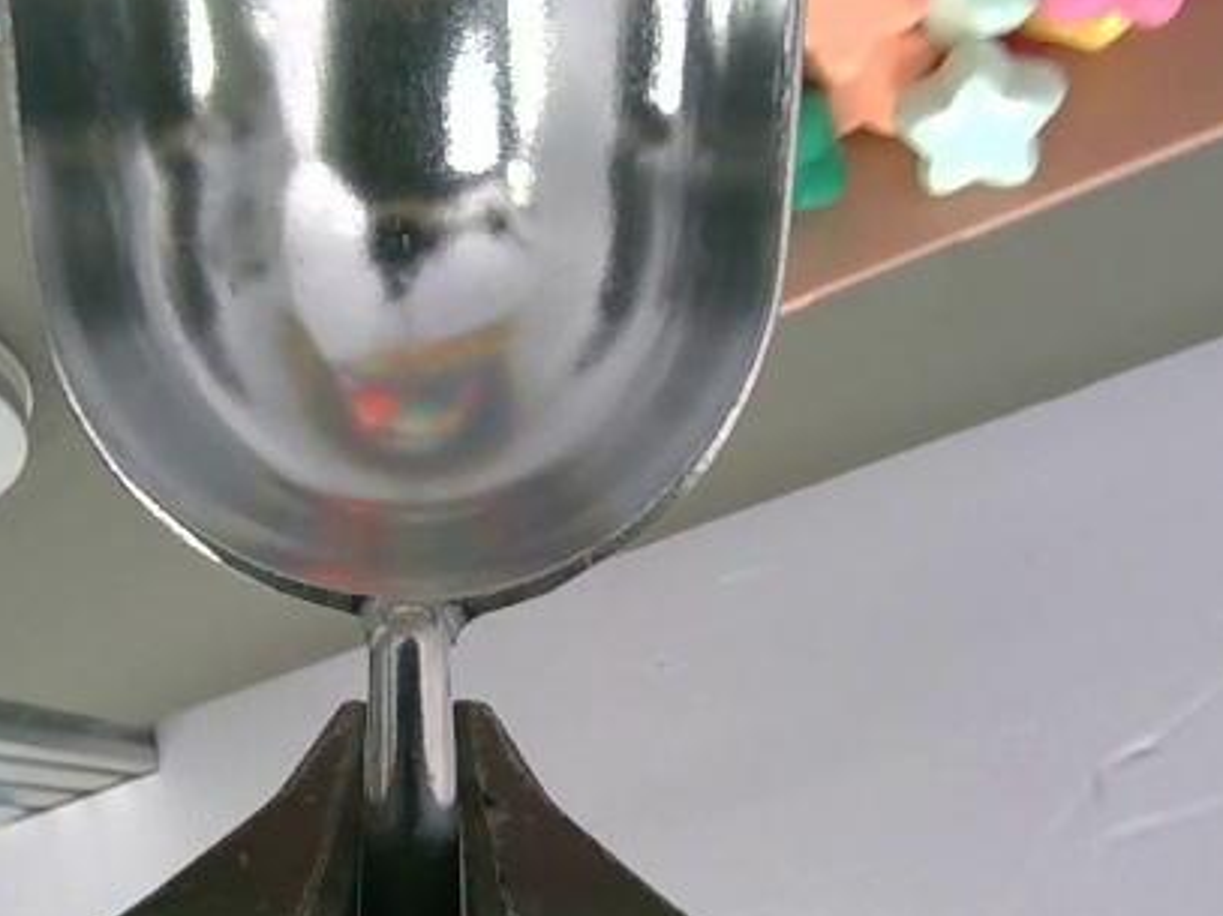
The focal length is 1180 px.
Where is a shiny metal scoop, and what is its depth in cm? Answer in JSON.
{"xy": [410, 112], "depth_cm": 9.5}
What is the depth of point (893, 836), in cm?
41.8
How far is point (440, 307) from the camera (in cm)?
10.2
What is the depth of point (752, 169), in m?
0.105
